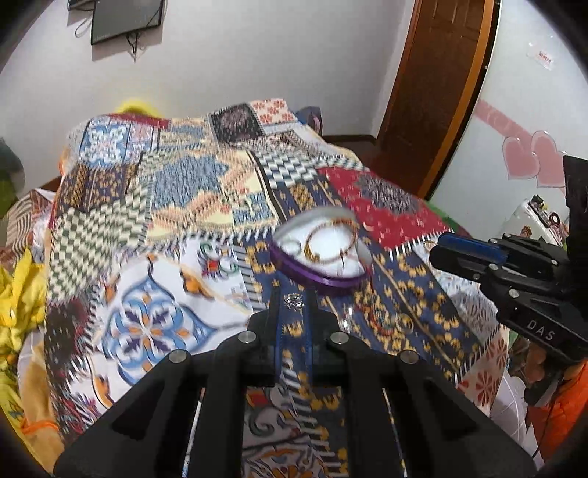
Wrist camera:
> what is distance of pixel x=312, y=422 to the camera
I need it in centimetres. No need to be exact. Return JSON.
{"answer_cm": 11}
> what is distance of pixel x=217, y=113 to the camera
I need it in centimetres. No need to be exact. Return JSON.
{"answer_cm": 66}
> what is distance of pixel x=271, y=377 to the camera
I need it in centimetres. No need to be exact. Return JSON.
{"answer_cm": 7}
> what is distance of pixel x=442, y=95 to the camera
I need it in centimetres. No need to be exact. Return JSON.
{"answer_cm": 119}
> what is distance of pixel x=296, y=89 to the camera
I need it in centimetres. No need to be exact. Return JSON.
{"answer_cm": 133}
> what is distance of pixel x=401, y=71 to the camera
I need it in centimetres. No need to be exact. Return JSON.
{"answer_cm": 142}
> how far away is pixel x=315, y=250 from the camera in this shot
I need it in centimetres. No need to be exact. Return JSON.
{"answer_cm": 22}
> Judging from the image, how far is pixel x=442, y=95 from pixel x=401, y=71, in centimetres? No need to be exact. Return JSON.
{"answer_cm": 48}
